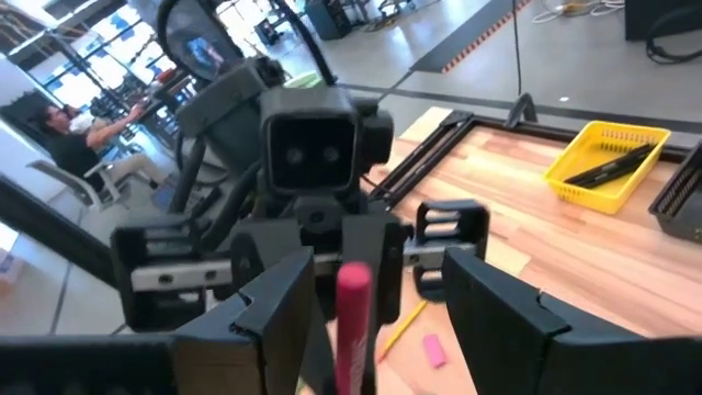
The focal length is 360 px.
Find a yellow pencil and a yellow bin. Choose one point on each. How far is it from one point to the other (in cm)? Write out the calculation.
Yellow pencil: at (410, 318), depth ~ 58.2 cm
Yellow bin: at (603, 142), depth ~ 60.7 cm
Gap across the image ~ 44.8 cm
Depth gap = 60.7 - 58.2 = 2.5 cm
Total distance = sqrt(gap across the image**2 + depth gap**2) = sqrt(44.8**2 + 2.5**2) = 44.9 cm
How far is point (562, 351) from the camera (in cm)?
5.7
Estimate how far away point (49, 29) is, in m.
3.896
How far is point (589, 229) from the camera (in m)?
0.541
